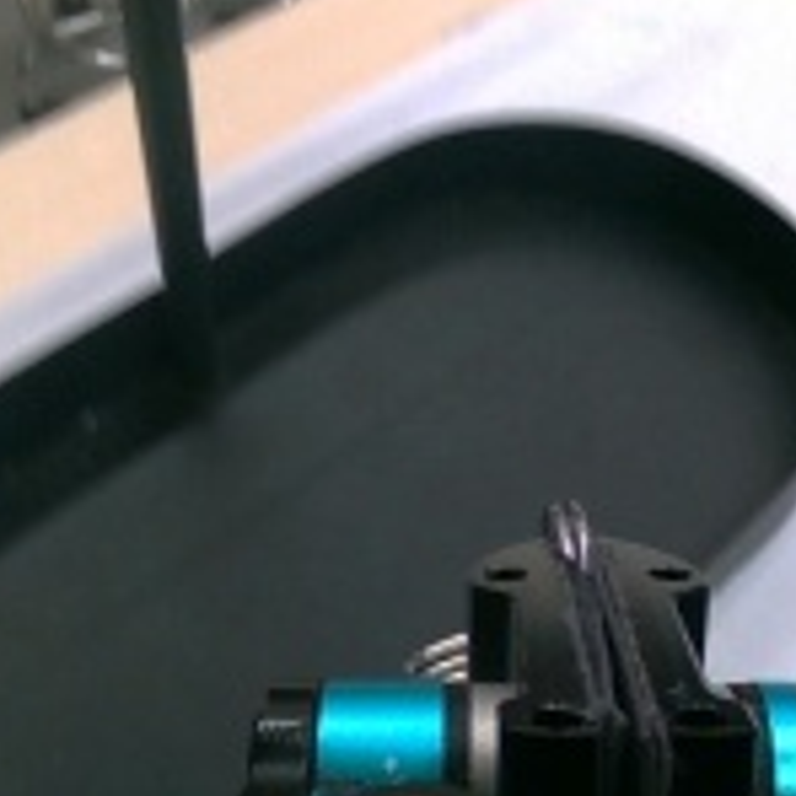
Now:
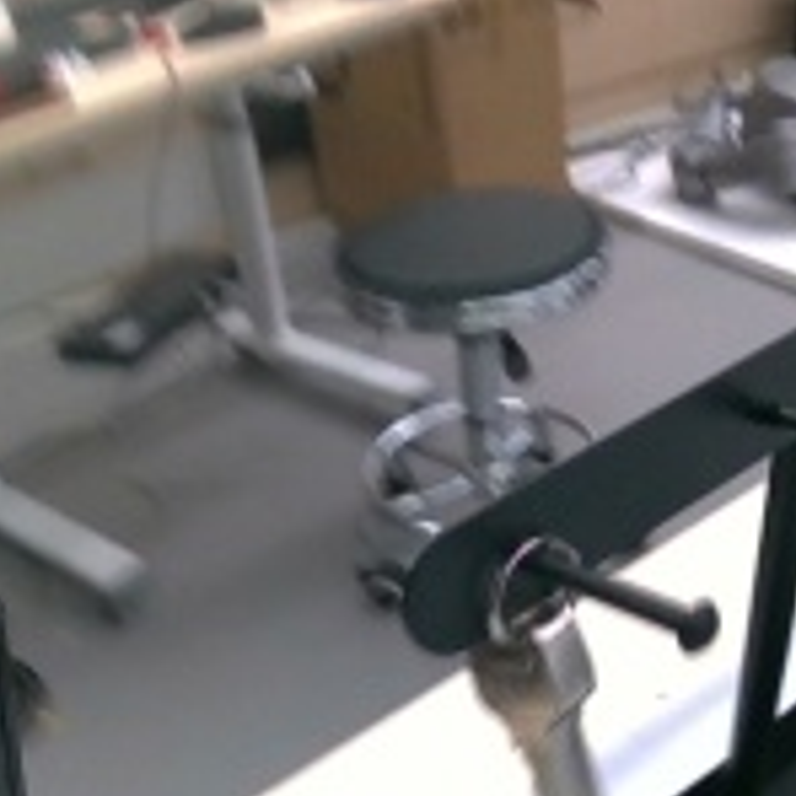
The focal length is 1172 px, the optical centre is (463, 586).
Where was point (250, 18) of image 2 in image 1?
out of view
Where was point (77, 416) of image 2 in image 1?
out of view
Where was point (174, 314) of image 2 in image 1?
out of view
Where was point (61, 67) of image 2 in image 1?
out of view
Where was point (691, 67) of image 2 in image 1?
out of view
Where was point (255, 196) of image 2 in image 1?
out of view
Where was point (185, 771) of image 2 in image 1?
out of view
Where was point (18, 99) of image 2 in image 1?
out of view
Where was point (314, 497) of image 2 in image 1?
out of view
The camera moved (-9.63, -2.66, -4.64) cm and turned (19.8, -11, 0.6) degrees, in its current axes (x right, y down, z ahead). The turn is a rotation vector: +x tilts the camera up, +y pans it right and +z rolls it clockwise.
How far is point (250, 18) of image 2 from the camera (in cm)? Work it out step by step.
In image 1: out of view, so can't triangulate
Estimated depth ~ 141.1 cm
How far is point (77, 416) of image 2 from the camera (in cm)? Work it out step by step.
In image 1: out of view, so can't triangulate
Estimated depth ~ 209.5 cm
